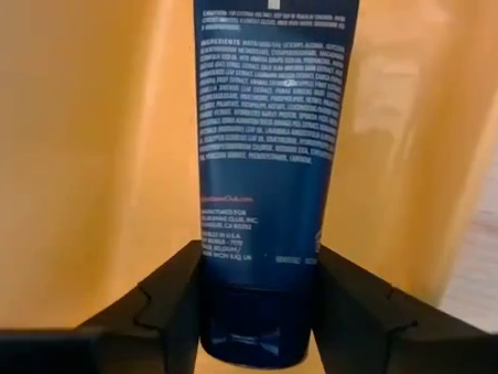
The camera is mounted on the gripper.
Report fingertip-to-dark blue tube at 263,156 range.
42 millimetres
